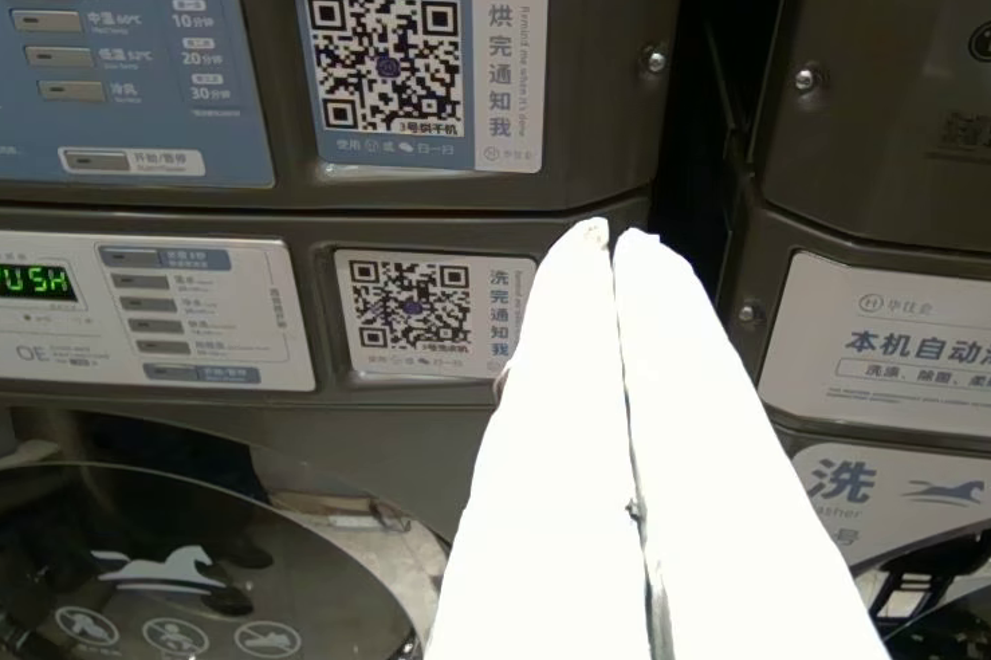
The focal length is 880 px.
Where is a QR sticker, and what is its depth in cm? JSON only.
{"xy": [384, 35], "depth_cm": 35.2}
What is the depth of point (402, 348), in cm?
47.3
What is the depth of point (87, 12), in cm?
34.3
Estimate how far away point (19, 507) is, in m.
0.65
